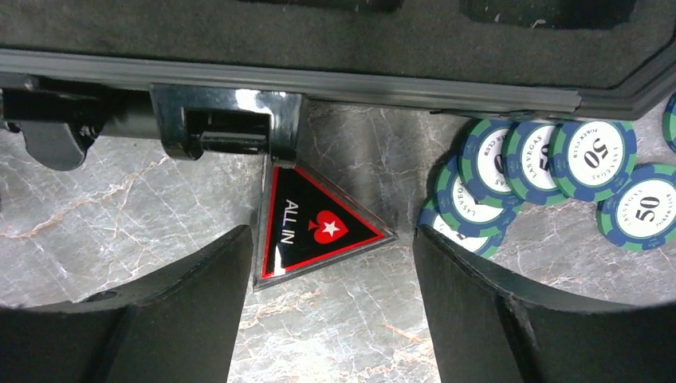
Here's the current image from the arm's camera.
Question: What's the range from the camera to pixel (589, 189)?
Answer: The camera is 14.1 cm from pixel (589, 189).

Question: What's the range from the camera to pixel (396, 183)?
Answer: The camera is 15.0 cm from pixel (396, 183).

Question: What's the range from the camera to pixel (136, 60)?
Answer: The camera is 7.6 cm from pixel (136, 60).

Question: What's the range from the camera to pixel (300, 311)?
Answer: The camera is 16.7 cm from pixel (300, 311).

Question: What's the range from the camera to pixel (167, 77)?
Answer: The camera is 7.6 cm from pixel (167, 77).

